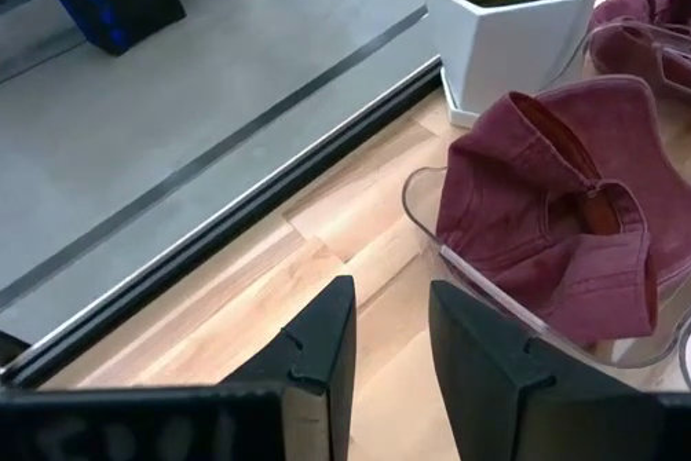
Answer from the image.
Prompt: Scanning the photo bottom row first and moving up, which gets encountered earlier, the white planter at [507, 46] or the maroon hat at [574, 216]?
Response: The maroon hat.

Prompt: For a loop over y counting down from height-1 in top-left-origin pixel coordinates, which is reached first, the maroon hat or the white planter?
Response: The maroon hat.

